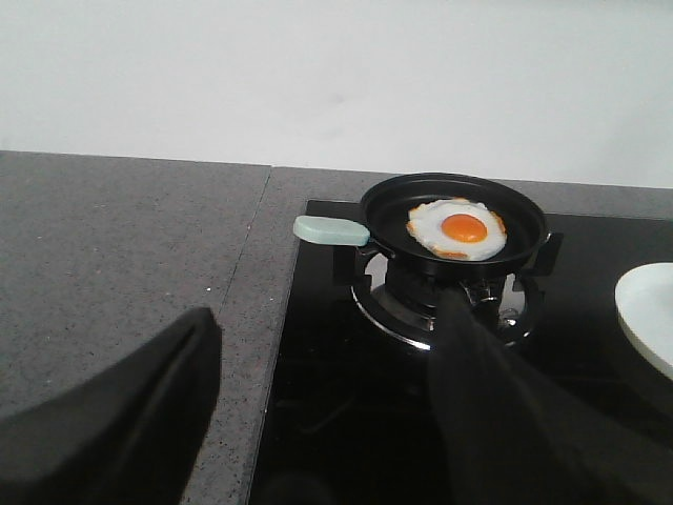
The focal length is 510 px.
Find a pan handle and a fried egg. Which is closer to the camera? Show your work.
Pan handle: pixel (321, 230), depth ≈ 37.7 cm
Fried egg: pixel (456, 228), depth ≈ 46.0 cm
Compare the depths: 37.7 < 46.0
Closer: pan handle
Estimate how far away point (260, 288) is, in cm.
50.6
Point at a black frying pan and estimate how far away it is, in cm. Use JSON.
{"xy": [386, 204], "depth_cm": 49.9}
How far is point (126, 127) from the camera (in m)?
0.72
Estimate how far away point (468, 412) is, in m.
0.10
